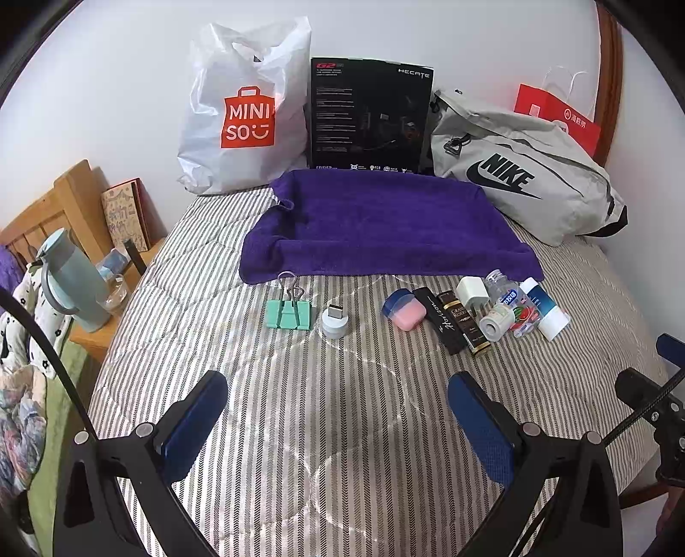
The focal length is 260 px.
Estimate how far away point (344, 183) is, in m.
0.406
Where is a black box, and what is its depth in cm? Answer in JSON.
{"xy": [370, 116], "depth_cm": 37.9}
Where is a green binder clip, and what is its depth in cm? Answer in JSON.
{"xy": [287, 315], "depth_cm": 24.3}
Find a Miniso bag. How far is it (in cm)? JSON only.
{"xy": [244, 116], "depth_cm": 31.1}
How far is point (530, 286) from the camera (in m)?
0.245
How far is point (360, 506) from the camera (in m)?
0.143
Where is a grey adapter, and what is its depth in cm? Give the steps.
Position in the image: (334, 324)
Edges: (335, 304), (335, 339)
Span in pixels = 339 − 304 = 35 px
True span ≈ 3.2 cm
Depth = focal length × true span ÷ span in pixels = 260 × 3.2 ÷ 35 = 23.8 cm
